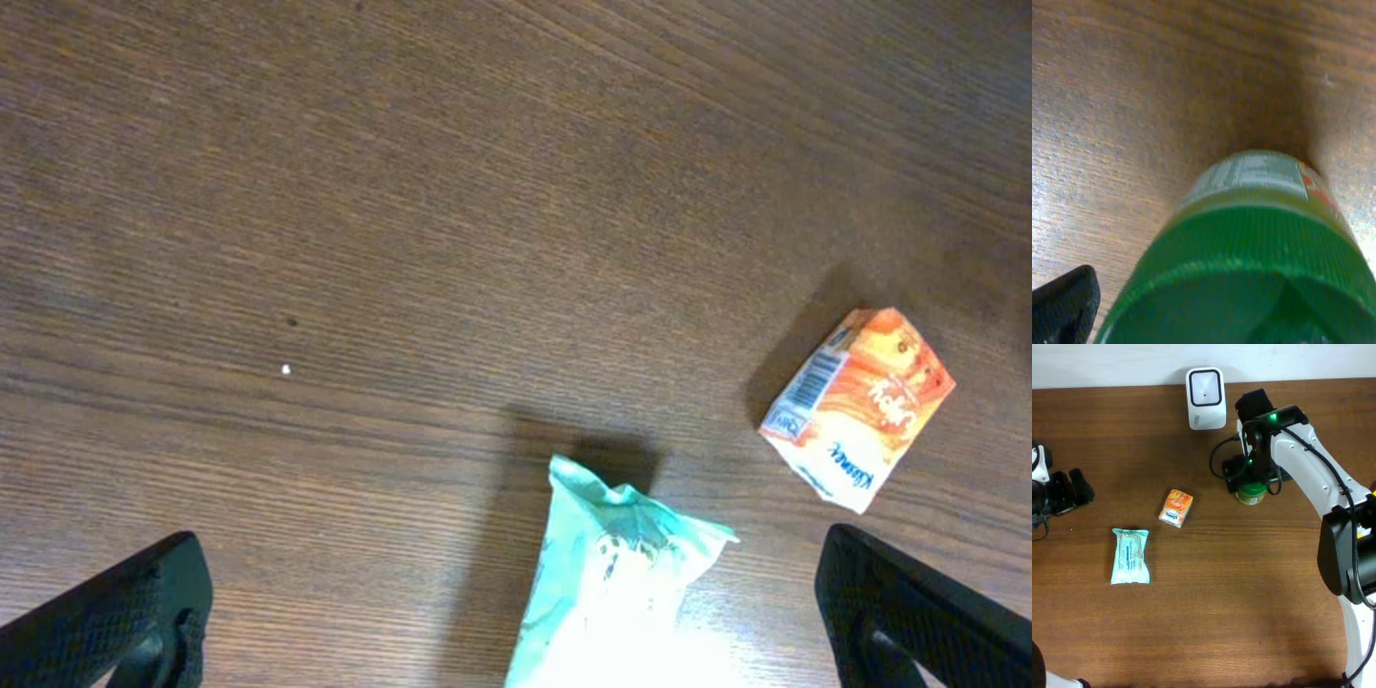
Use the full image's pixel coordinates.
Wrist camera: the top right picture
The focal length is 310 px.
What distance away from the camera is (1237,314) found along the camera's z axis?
0.056 m

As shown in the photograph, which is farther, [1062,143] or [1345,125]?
[1062,143]

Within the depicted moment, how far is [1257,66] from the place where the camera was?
12.3 centimetres

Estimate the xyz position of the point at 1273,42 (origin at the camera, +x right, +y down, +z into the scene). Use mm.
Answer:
(27, -51, 119)

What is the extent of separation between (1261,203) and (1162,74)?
79 millimetres

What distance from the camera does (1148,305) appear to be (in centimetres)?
6.0

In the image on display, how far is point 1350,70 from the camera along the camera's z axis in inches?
4.56

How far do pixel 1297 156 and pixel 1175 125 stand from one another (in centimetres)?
5.4

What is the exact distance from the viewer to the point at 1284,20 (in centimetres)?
11.6

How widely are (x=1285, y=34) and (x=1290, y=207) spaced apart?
0.247ft

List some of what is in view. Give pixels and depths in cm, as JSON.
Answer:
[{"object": "green-capped bottle", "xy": [1250, 238], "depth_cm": 6.4}]

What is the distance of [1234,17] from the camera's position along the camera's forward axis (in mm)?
120

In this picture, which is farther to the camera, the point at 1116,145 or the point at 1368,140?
the point at 1116,145

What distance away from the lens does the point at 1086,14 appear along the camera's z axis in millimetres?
131

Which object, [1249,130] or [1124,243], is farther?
[1124,243]

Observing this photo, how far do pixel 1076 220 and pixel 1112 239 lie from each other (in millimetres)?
20

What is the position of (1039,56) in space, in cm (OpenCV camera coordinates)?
(-6.7, -4.9, 14.0)

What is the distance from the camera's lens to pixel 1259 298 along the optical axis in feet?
0.183
